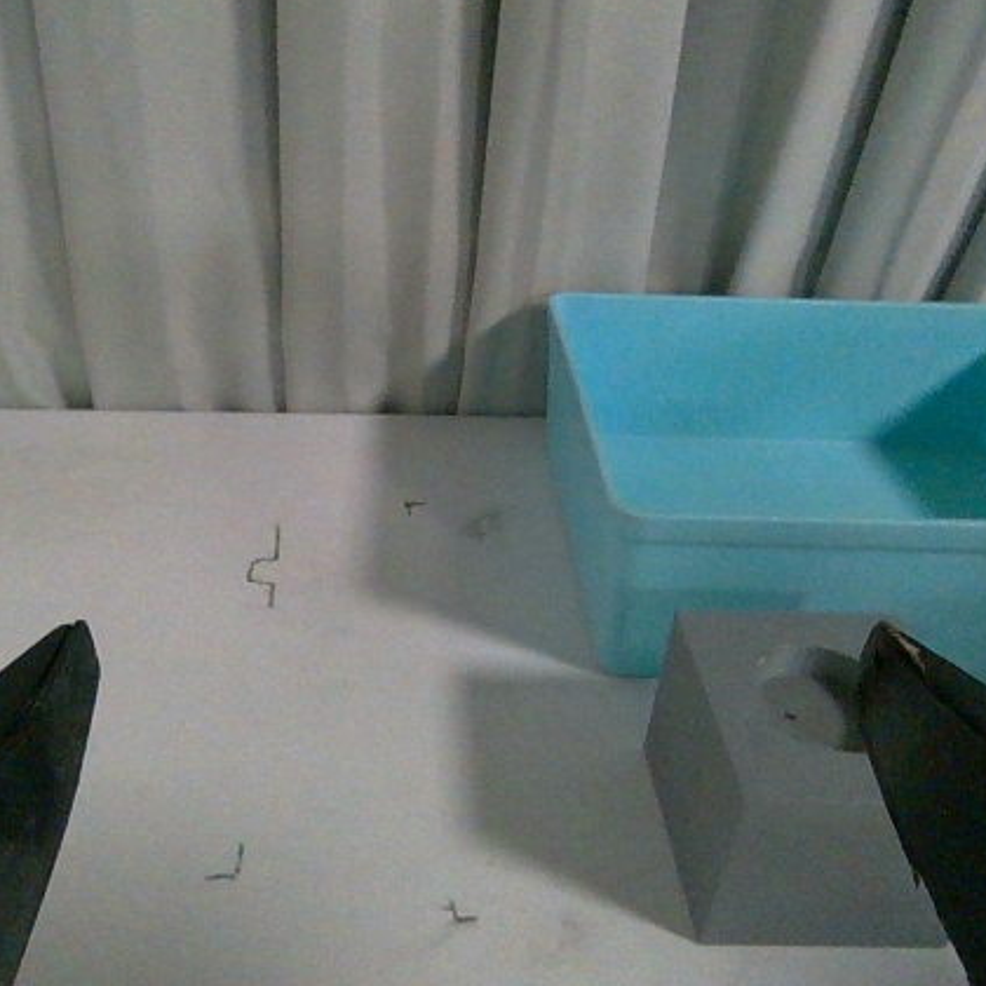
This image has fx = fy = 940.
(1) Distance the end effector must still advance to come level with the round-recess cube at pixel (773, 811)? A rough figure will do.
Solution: Around 0.12 metres to go.
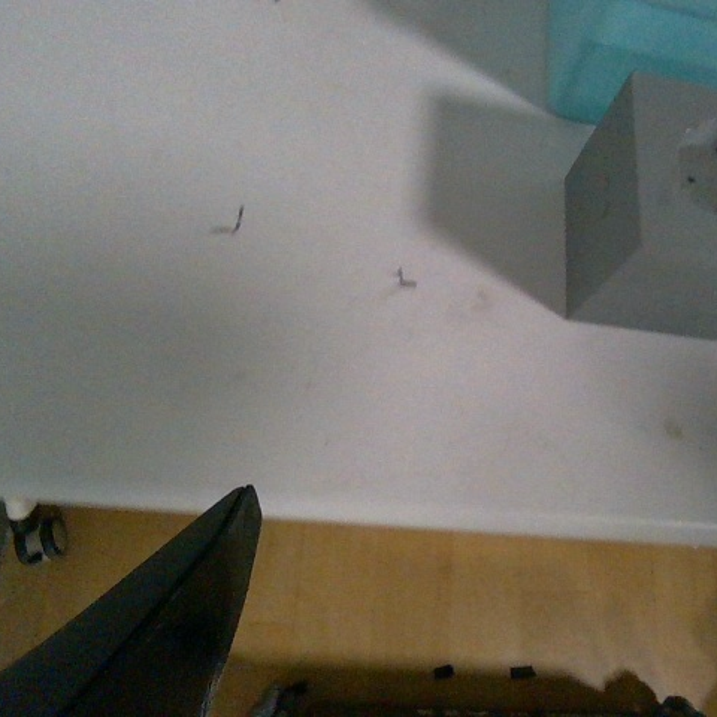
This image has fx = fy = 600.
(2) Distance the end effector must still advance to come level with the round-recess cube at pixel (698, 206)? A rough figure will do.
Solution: Around 0.17 metres to go.
